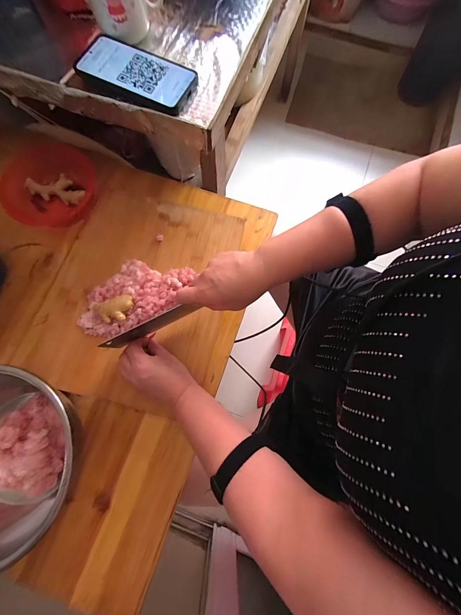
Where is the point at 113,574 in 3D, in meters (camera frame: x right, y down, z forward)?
(-0.182, 0.417, 0.410)

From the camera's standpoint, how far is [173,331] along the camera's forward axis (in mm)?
467

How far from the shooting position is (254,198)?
4.762 ft

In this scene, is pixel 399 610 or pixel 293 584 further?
pixel 293 584

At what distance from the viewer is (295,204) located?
1.520 meters

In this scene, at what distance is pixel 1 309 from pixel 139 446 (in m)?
0.374

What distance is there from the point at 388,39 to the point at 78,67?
6.541 feet

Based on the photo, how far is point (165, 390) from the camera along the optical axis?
0.395 metres

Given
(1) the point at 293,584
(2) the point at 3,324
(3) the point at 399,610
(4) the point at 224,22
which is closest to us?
(3) the point at 399,610

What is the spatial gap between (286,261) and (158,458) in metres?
0.386

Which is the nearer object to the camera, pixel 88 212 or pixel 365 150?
pixel 88 212

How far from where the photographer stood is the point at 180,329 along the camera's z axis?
0.471m

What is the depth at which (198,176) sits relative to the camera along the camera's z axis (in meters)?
0.696

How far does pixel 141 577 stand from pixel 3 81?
2.622 ft

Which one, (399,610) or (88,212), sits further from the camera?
(88,212)

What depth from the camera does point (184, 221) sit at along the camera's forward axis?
0.522 meters

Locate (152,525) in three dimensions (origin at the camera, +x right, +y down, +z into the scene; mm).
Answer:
(-127, 353, 426)

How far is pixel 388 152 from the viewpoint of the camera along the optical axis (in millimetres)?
1335

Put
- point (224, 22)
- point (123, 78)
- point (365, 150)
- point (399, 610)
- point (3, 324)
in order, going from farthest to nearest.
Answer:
point (365, 150) > point (3, 324) > point (224, 22) > point (123, 78) > point (399, 610)

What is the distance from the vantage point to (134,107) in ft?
1.233

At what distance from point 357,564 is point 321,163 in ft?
4.934

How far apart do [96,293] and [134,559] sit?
0.434 meters

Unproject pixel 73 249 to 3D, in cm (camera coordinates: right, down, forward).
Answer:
(-31.3, -11.5, 52.6)
